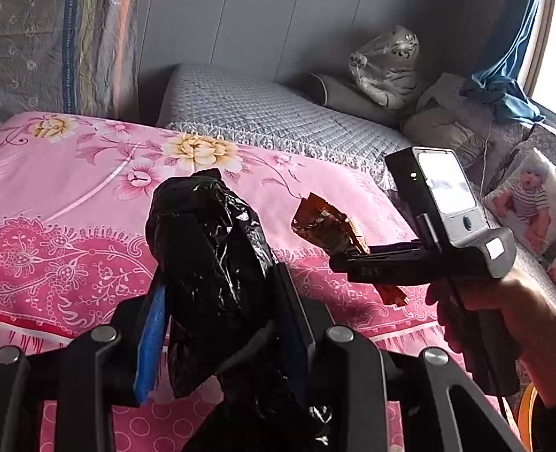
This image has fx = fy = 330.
Which lies at a shorter distance from the camera: the surface at <184, 281> or the surface at <234, 24>? -> The surface at <184, 281>.
Checking: how far is the surface at <97, 200> from the surface at <134, 351>? -> 0.322 m.
Give me the direct distance from the surface at <357, 0> to the surface at <117, 414>. -> 2.162 m.
Camera-to-surface at <134, 351> range? -> 0.070 m.
How far off is the surface at <184, 281> from the surface at <234, 24>? -> 1.836 m.
does the camera sit more than 0.9 m from the surface at <357, 0>
(yes/no) -> Yes.
How far back from the lens is the surface at <201, 86>? -> 1.276 m.
